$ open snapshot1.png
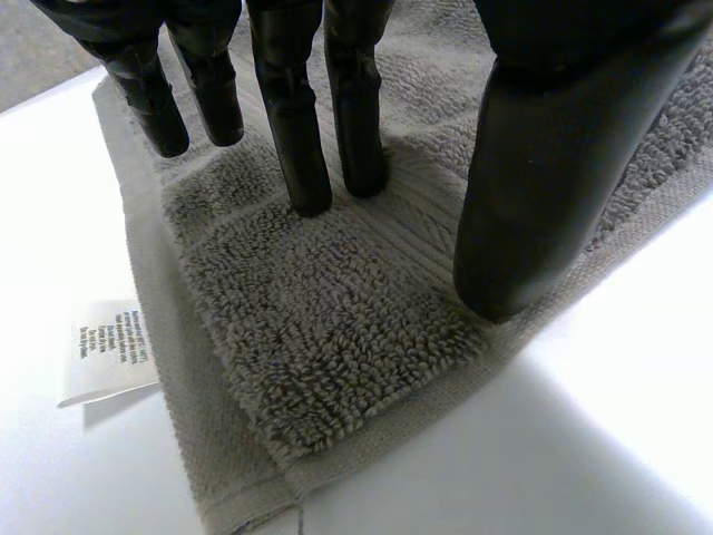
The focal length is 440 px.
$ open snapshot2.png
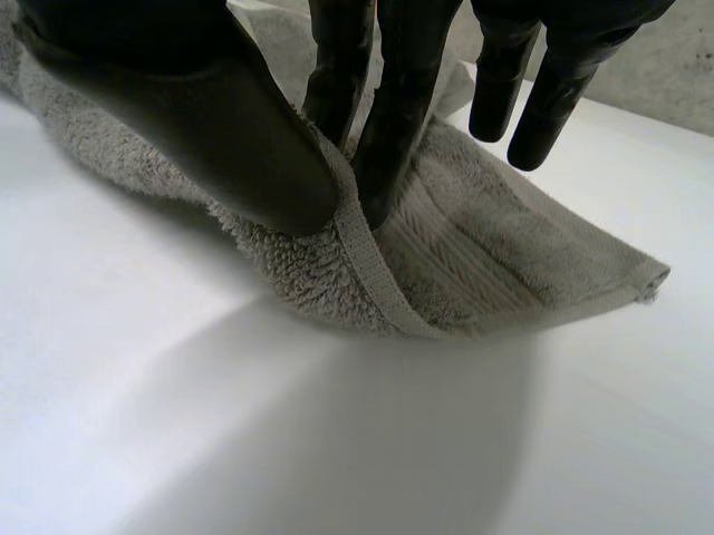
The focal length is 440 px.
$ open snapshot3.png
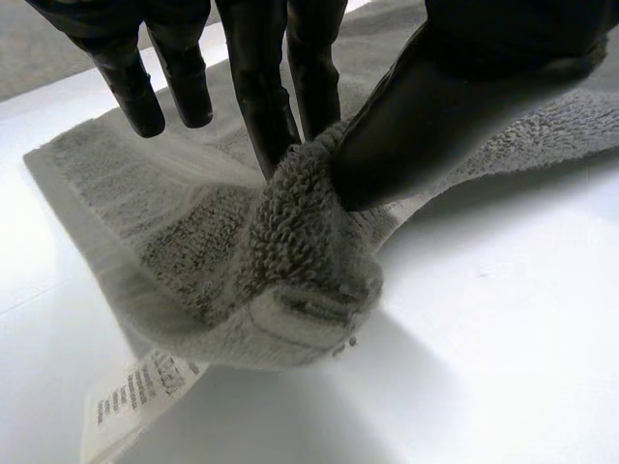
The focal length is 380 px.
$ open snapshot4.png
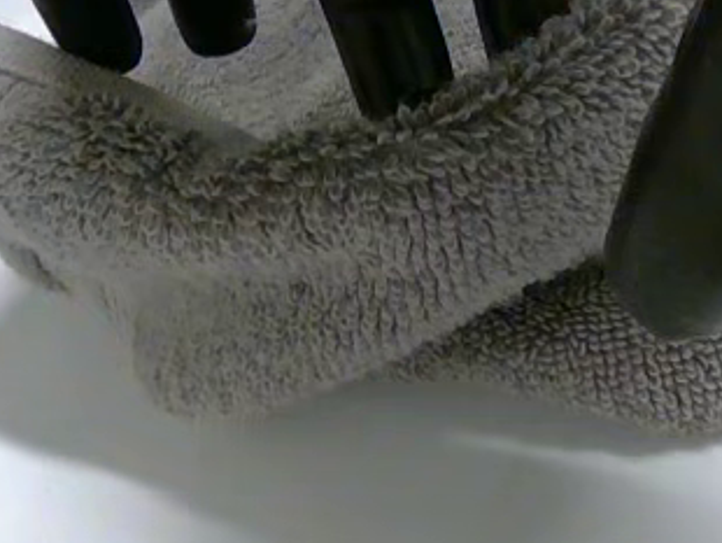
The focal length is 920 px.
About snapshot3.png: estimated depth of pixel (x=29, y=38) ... 56.1 cm.
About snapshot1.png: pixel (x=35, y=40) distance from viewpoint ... 55.2 cm.
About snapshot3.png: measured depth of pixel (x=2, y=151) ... 44.5 cm.
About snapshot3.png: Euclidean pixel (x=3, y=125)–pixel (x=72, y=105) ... 9.0 cm.
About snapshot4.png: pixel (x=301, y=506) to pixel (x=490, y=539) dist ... 5.9 cm.
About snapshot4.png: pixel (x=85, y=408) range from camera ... 32.3 cm.
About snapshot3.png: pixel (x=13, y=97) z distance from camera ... 58.1 cm.
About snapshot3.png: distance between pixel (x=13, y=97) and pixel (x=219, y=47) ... 32.7 cm.
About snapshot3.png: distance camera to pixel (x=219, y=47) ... 57.9 cm.
